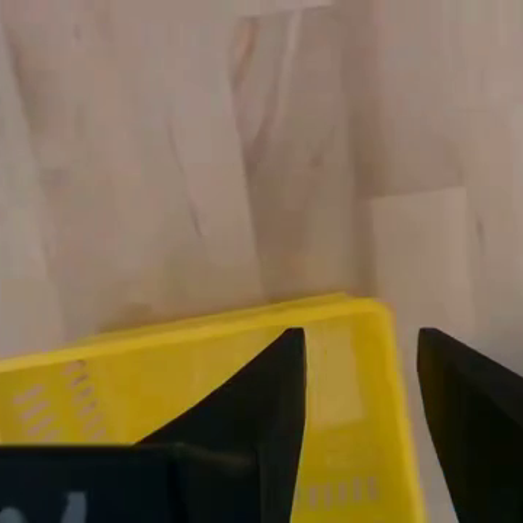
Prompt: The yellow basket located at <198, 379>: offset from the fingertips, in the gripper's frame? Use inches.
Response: Go 2.7 in left, 2.8 in down and 3.6 in forward.

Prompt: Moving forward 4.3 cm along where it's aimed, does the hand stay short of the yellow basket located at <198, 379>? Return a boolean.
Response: true

